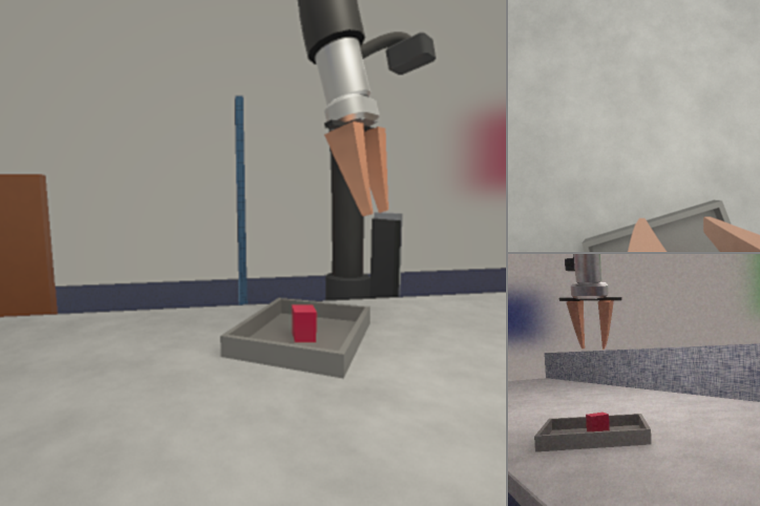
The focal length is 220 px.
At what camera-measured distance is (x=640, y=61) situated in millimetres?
356

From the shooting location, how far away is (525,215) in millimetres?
279

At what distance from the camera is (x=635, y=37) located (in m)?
0.37

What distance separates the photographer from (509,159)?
300 mm

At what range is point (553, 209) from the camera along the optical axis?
284 mm

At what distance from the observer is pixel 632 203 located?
294 mm

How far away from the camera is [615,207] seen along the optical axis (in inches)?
11.43

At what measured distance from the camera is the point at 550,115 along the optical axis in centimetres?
32.3

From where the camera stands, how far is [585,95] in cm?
33.5
